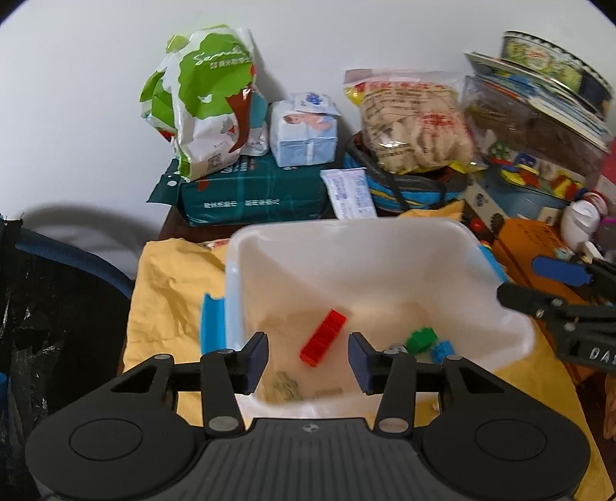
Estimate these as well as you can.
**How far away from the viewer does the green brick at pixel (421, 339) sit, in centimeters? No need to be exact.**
The camera is 34 cm from the green brick at pixel (421, 339).

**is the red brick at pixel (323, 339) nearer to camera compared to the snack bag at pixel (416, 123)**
Yes.

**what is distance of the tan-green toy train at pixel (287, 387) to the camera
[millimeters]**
Maybe 303 mm.

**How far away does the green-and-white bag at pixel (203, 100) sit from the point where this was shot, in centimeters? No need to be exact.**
Somewhere near 39 cm.

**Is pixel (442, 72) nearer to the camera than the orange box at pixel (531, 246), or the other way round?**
The orange box at pixel (531, 246), by the look of it.

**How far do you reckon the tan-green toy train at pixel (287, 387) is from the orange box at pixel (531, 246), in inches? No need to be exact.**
Around 18 in.

